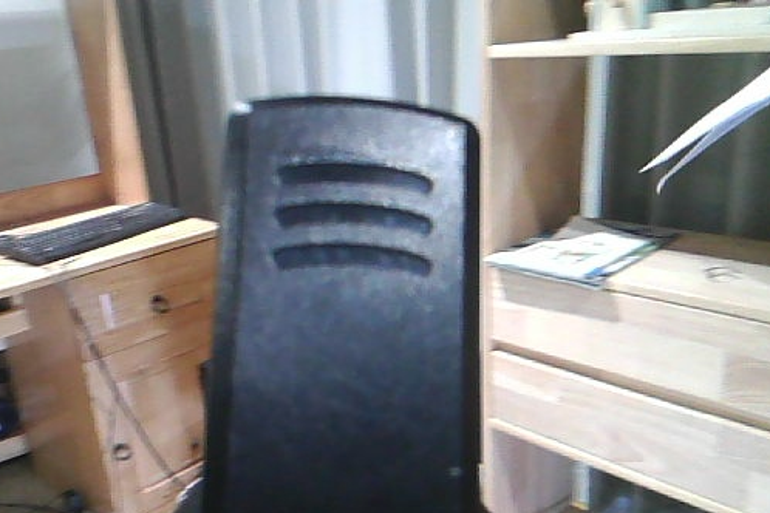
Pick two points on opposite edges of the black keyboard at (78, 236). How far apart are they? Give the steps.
Physical size ≈ 44.2 cm
Opposite edges: (1, 254), (186, 212)
Size in pixels = √((186 − 1)² + (254 − 212)²) = 190 px
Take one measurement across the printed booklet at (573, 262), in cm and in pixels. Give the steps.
Physical size ≈ 23.0 cm
Opposite edges: (509, 271), (653, 251)
Size in pixels = √((653 − 509)² + (271 − 251)²) = 145 px
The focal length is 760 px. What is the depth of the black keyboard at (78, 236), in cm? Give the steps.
Distance = focal length × physical size / size in pixels = 760 × 44.2 / 190 = 176.8 cm
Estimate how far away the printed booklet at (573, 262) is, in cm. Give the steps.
Distance = focal length × physical size / size in pixels = 760 × 23.0 / 145 = 120.6 cm
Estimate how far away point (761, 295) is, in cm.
104.8
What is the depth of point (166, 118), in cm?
255.1
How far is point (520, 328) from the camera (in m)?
1.31
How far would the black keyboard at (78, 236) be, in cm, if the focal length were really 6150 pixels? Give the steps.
Distance = focal length × physical size / size in pixels = 6150 × 44.2 / 190 = 1430.7 cm
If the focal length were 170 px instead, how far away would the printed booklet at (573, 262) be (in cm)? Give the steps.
Distance = focal length × physical size / size in pixels = 170 × 23.0 / 145 = 27.0 cm
